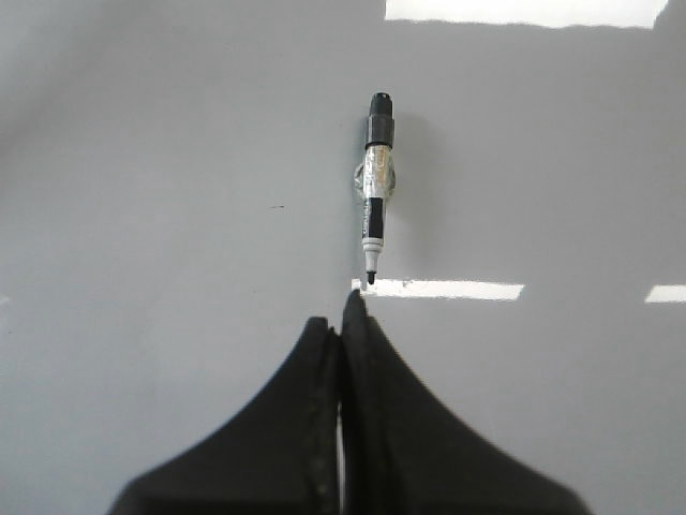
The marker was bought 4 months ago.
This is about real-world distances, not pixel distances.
> distance from point <47, 39> to point <208, 450>? Roughly is fine. Answer in a sentence.
The direct distance between point <47, 39> and point <208, 450> works out to 43cm.
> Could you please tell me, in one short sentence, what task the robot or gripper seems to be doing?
The gripper seems to be reaching towards a marker, perhaps to pick it up.
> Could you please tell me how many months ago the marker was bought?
The marker was bought 4 months ago.
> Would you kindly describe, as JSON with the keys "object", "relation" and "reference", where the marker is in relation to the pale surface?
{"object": "marker", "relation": "on", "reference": "pale surface"}
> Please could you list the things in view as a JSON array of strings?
["marker", "dark gripper fingers", "pale grey surface", "bright white patches"]
